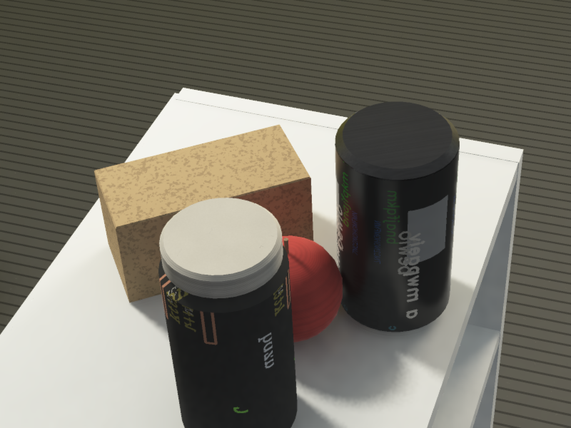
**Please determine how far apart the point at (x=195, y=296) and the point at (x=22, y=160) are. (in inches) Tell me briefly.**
84.4 inches

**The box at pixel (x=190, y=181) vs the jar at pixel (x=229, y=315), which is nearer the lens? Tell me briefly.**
Should be the jar.

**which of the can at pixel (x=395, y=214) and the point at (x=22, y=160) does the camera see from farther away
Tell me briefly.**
The point at (x=22, y=160), I'd say.

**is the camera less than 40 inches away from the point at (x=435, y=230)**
yes

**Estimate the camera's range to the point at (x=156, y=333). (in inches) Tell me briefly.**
Close to 27.6 inches.

